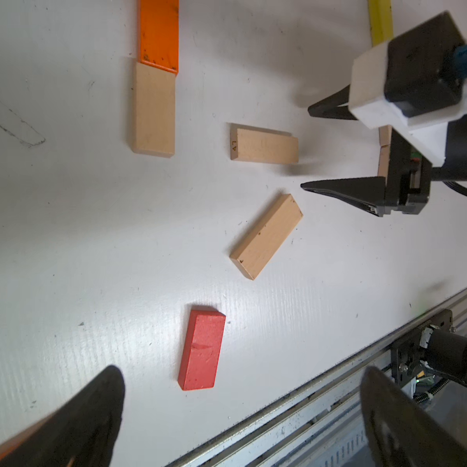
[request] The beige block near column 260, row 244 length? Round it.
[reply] Roughly 9cm.
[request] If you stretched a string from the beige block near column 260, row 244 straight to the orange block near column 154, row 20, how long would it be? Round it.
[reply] Roughly 19cm.
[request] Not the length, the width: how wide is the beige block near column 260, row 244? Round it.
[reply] Roughly 3cm.
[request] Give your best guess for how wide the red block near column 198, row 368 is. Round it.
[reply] Roughly 3cm.
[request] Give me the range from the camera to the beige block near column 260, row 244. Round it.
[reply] Roughly 25cm.
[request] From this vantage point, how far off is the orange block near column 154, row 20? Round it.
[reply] Roughly 19cm.
